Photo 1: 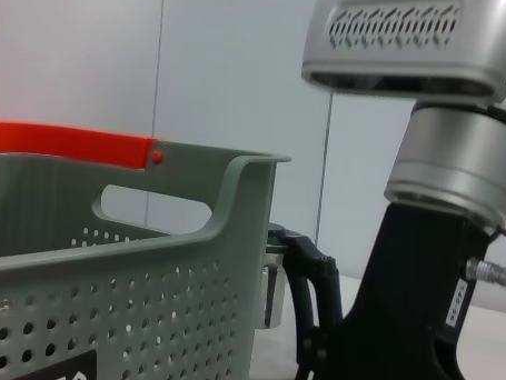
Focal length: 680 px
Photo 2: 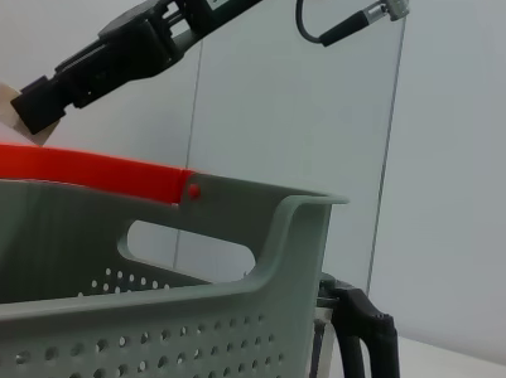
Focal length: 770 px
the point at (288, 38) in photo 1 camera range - 33.4 in
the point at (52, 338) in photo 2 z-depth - 9.5 in
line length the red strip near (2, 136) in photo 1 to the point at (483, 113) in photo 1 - 13.5 in
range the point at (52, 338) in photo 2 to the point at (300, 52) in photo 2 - 23.0 in
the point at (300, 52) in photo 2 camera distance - 30.8 in
